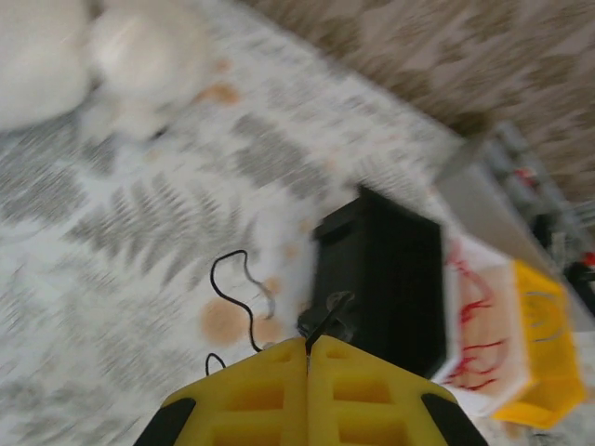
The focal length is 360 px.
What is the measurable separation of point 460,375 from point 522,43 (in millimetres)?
444

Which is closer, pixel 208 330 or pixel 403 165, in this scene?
pixel 208 330

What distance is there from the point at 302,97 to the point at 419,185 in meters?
0.21

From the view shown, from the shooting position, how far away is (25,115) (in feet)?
0.80

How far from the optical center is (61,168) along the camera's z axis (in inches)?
11.05

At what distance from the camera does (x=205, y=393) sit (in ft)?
0.21

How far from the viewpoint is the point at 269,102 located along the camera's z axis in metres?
0.42

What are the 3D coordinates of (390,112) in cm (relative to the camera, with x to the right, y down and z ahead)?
(13.6, -16.9, 55.1)

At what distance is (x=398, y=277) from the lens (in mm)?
374

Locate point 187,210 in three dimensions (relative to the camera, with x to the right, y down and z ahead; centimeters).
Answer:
(-10.2, -1.2, 32.5)

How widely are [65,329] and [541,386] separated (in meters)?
0.53

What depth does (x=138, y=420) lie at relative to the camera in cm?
25.3

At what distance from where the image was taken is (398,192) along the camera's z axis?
1.630 feet

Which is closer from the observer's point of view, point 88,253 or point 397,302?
point 88,253

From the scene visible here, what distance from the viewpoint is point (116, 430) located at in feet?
0.80

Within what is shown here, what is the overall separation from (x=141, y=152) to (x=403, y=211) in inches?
9.94

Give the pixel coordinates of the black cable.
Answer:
(251,321)

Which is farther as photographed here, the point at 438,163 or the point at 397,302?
the point at 438,163
